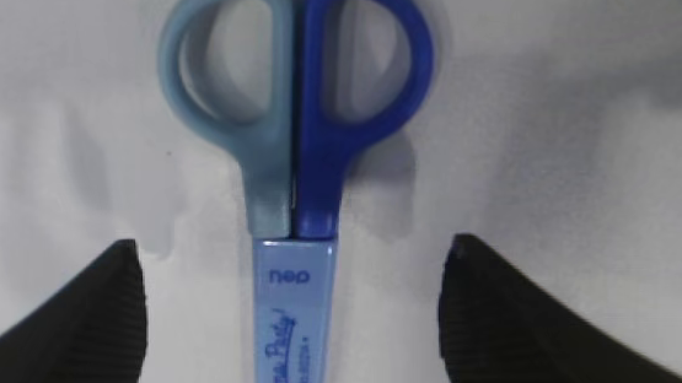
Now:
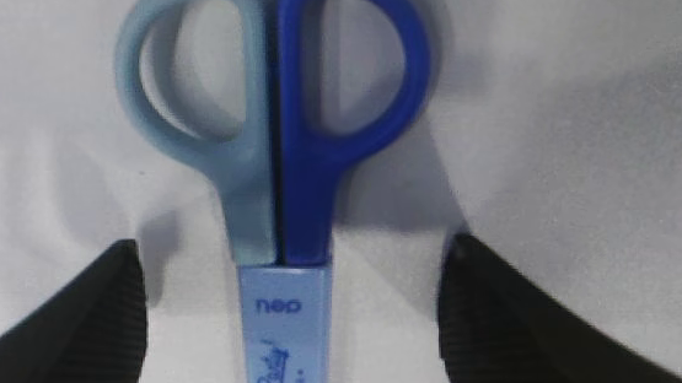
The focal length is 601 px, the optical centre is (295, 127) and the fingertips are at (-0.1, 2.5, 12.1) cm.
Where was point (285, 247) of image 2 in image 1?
[298, 222]
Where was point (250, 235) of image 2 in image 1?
[267, 210]
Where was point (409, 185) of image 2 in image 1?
[409, 170]
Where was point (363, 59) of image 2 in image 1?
[373, 57]
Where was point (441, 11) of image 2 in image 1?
[443, 17]
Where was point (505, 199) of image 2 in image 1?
[491, 185]
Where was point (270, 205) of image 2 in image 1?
[287, 183]
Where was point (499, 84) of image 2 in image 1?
[490, 81]
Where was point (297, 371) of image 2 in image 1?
[303, 338]
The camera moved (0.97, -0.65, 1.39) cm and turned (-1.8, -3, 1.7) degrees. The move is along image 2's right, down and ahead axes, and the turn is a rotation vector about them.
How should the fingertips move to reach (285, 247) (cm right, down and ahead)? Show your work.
Match in image 1: (298, 222)
Lens distortion: small
With the camera's turn undone = (298, 222) rotated by (1.8, 3, -1.7) degrees = (332, 202)
Disparity in x = 332 - 285 = 47 px
Pixels from centre = 332 - 295 = 37 px
Depth = (focal length · move right - pixels from centre · move ahead) / disparity = (601 · 0.97 - 37 · 1.39) / 47 = (582.97 - 51.43) / 47 = 531.54 / 47 = 11.3 cm
Right of the camera = (x - centre x) · depth / focal length = (285 - 295) · 11.3 / 601 = -0.2 cm
Down from the camera = (y - centre y) · depth / focal length = (247 - 127) · 11.3 / 601 = 2.3 cm
From the fingertips = (right, down, depth) - fingertips = (-0.2, 2.3, 11.3) - (-0.1, 2.5, 12.1) = (-0.1, -0.2, -0.8) cm
Between the fingers? yes
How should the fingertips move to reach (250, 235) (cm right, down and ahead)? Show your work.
Match in image 1: (267, 210)
Lens distortion: small
With the camera's turn undone = (267, 210) rotated by (1.8, 3, -1.7) degrees = (301, 191)
Disparity in x = 301 - 250 = 51 px
Pixels from centre = 301 - 295 = 6 px
Depth = (focal length · move right - pixels from centre · move ahead) / disparity = (601 · 0.97 - 6 · 1.39) / 51 = (582.97 - 8.34) / 51 = 574.63 / 51 = 11.3 cm
Right of the camera = (x - centre x) · depth / focal length = (250 - 295) · 11.3 / 601 = -0.8 cm
Down from the camera = (y - centre y) · depth / focal length = (235 - 127) · 11.3 / 601 = 2.0 cm
From the fingertips = (right, down, depth) - fingertips = (-0.8, 2.0, 11.3) - (-0.1, 2.5, 12.1) = (-0.7, -0.5, -0.8) cm
Between the fingers? yes
